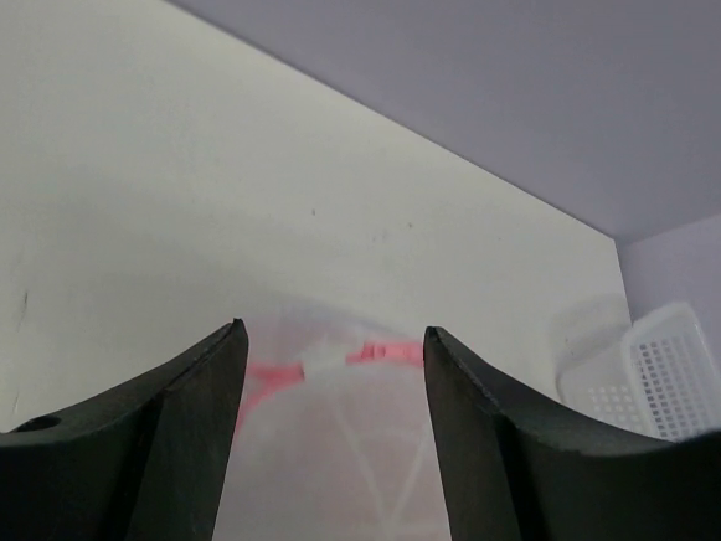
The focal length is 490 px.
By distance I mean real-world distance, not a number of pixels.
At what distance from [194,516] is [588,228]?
785 mm

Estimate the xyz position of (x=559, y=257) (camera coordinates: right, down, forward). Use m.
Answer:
(0.278, -0.018, 0.683)

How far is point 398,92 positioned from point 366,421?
329 millimetres

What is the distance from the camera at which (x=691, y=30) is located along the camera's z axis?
43.2 centimetres

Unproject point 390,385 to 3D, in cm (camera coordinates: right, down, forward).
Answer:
(2.6, 10.1, 42.5)

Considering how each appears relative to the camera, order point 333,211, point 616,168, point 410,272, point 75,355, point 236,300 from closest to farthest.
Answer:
point 75,355 < point 236,300 < point 333,211 < point 410,272 < point 616,168

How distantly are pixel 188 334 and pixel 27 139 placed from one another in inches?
6.24

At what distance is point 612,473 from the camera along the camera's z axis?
4.5cm

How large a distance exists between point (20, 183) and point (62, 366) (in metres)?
0.116

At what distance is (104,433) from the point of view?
67mm

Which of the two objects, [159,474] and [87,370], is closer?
[159,474]

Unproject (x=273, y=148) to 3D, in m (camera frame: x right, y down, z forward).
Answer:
(-0.075, -0.106, 0.421)

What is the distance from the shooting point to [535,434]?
69mm

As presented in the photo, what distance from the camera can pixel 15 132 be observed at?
297 mm

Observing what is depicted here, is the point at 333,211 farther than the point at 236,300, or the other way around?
the point at 333,211

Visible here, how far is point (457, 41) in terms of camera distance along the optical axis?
0.443 m

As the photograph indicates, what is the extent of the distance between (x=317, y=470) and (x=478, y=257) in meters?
0.312

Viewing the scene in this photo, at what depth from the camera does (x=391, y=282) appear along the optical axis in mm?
462

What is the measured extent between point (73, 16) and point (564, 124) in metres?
0.486

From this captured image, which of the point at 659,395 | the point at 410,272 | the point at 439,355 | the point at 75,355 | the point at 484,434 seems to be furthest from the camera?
the point at 659,395

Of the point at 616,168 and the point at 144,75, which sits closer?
the point at 144,75

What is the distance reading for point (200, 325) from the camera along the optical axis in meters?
0.335

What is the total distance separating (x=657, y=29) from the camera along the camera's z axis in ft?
1.411
